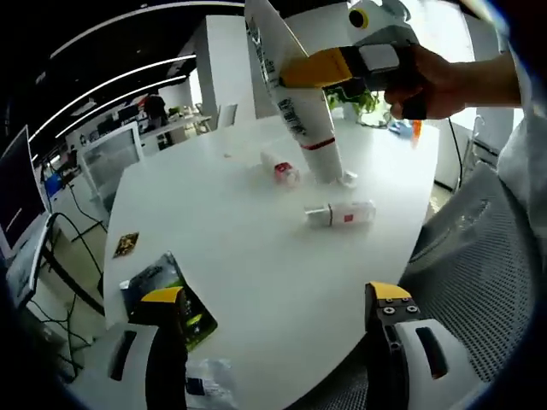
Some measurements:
<question>Depth of the small brown sachet located at (125,245) from the viewer? I need it in inches.</question>
<answer>Approximately 10.4 inches</answer>
<question>How far away does the red cap located at (280,166) sit from the point where this was shot? I need it in inches.</question>
<answer>Approximately 15.5 inches</answer>
<question>Tell me the distance from the camera to the white tube located at (295,102). I need it in inches.</question>
<answer>Approximately 4.4 inches</answer>
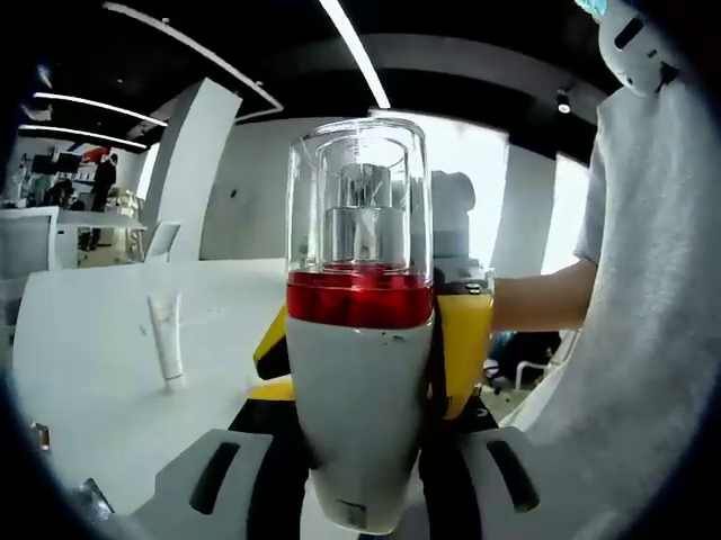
<question>Depth of the white tube located at (167,335) from the viewer? I need it in inches.</question>
<answer>Approximately 10.1 inches</answer>
<question>How far away does the spray bottle located at (361,326) sit from the point where this was shot? I need it in inches.</question>
<answer>Approximately 2.3 inches</answer>
<question>Tell me the distance from the camera to the spot at (513,215). I need it in inches.</question>
<answer>Approximately 87.1 inches</answer>
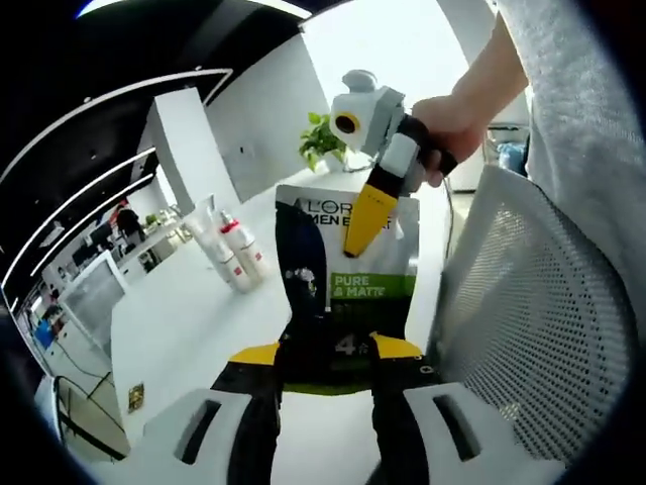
<question>Depth of the spot at (309,161) from the viewer? I need it in inches.</question>
<answer>Approximately 47.1 inches</answer>
<question>How far away does the white tabletop located at (182,333) sit from the point where this was shot? I need it in inches.</question>
<answer>Approximately 12.9 inches</answer>
<question>Tell me the distance from the camera to the spot at (321,91). I need it in inches.</question>
<answer>Approximately 86.6 inches</answer>
